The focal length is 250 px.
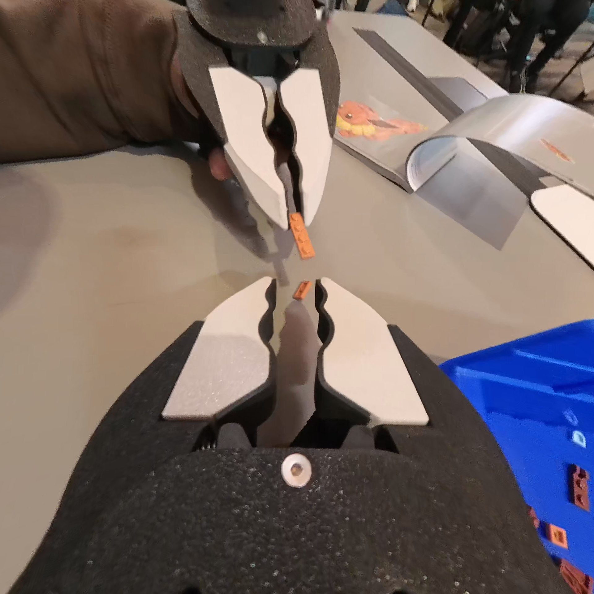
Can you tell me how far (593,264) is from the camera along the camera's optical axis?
25.1 centimetres

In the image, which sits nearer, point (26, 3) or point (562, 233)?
point (26, 3)

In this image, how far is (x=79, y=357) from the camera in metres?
0.15

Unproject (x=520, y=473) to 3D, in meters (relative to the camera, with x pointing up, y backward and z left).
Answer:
(-0.107, -0.151, -0.136)

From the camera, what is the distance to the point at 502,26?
9.593ft

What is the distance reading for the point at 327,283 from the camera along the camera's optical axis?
0.12 metres

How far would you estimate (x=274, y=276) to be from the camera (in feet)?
0.64

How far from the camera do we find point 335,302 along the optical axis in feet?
0.35

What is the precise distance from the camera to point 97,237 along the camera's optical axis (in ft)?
0.61

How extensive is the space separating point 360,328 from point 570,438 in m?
0.19

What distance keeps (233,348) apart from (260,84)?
15.0cm

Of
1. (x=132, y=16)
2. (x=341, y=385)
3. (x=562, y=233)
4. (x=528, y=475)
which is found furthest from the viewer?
(x=562, y=233)

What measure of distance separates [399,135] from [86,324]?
369 mm

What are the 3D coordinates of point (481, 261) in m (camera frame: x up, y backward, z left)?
(0.033, -0.235, -0.175)

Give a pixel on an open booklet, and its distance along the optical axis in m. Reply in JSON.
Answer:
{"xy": [482, 128], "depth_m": 0.211}

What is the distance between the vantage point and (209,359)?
0.258 feet

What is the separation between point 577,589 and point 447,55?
72.9cm

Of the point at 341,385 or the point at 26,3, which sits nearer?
the point at 341,385
